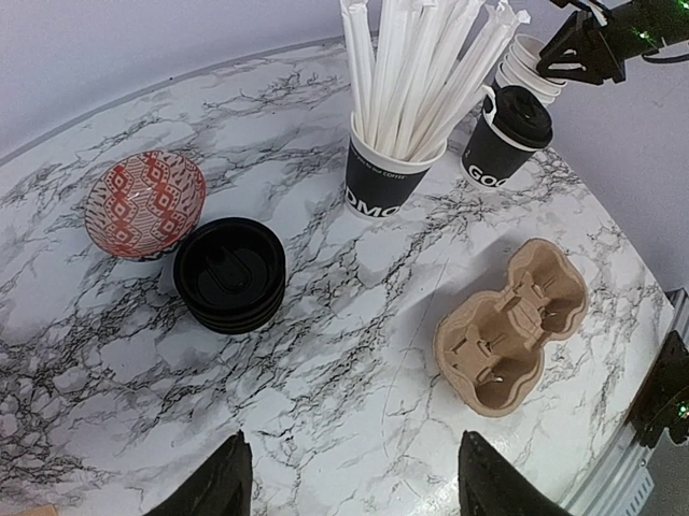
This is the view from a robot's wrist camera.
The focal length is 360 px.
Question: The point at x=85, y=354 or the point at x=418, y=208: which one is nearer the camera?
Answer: point at x=85, y=354

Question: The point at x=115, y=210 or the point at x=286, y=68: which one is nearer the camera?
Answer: point at x=115, y=210

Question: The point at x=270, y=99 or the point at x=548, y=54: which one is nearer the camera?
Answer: point at x=548, y=54

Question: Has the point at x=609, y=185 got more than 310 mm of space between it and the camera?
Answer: Yes

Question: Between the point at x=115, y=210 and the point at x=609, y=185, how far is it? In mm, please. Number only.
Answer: 731

